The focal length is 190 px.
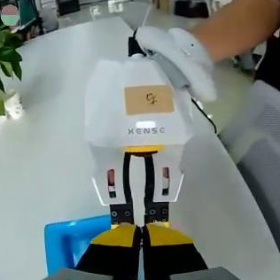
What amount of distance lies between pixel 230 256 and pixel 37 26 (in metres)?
1.870

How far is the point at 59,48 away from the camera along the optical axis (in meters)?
0.896

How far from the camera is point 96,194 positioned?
0.327 metres

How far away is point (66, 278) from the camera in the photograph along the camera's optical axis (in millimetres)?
50

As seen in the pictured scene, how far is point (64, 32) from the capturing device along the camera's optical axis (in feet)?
3.845

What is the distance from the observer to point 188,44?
3.81 inches

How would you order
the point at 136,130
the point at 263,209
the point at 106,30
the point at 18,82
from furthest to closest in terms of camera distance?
the point at 106,30
the point at 18,82
the point at 263,209
the point at 136,130

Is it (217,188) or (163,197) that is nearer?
(163,197)

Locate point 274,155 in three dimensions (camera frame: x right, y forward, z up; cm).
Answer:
(26.0, 29.5, -3.0)

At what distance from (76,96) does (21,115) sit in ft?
0.628

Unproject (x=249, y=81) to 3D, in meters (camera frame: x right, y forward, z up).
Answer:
(1.285, 1.857, 0.695)

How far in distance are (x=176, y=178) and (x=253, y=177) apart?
26.5 centimetres

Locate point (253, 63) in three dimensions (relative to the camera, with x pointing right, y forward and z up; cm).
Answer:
(138.4, 185.8, 94.3)

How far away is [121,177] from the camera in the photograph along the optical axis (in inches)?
6.51

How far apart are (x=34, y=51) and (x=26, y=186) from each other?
38.58 inches

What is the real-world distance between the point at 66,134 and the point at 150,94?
384 millimetres

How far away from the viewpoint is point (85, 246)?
26.2 cm

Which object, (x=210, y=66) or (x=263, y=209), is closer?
(x=210, y=66)

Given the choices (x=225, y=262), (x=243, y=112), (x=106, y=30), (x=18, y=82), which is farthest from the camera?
(x=106, y=30)

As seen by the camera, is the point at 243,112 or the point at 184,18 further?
the point at 184,18

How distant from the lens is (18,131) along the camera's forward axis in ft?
1.498

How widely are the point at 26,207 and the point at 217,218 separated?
0.359 m

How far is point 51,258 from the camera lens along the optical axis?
0.212 m
